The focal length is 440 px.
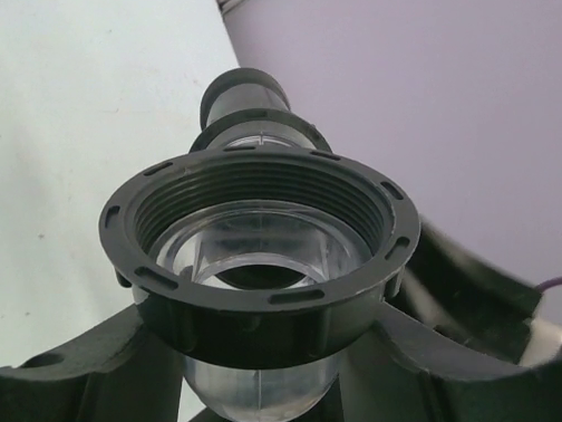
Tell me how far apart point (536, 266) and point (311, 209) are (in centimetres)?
74.6

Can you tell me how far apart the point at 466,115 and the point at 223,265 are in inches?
28.97

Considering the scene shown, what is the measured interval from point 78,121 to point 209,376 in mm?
477

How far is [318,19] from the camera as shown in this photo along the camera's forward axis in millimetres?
856

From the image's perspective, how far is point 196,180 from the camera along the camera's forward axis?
0.415ft

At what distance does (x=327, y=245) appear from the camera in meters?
0.13

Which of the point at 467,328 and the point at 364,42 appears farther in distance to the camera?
the point at 364,42

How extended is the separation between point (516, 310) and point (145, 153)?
46.4cm

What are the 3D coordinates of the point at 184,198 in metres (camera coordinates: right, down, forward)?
(-0.028, -0.004, 0.126)

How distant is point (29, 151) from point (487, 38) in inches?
27.56

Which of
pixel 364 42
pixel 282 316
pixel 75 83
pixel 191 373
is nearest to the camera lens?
pixel 282 316

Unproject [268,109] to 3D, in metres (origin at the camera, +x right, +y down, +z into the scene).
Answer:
(-0.006, -0.044, 0.191)

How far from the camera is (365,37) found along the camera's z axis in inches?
32.34

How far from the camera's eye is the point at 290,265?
5.17 inches

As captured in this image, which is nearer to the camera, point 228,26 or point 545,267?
point 545,267

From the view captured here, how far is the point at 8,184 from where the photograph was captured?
408mm

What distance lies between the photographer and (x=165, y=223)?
0.402 feet

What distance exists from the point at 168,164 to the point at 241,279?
0.131 ft

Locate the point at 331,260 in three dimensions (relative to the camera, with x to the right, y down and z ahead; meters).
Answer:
(0.014, 0.014, 0.127)

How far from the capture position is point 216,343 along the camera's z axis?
0.08 meters

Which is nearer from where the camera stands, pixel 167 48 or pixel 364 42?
pixel 167 48

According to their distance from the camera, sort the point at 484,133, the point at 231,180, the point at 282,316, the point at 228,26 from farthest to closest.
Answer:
the point at 228,26, the point at 484,133, the point at 231,180, the point at 282,316

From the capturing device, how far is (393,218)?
104mm
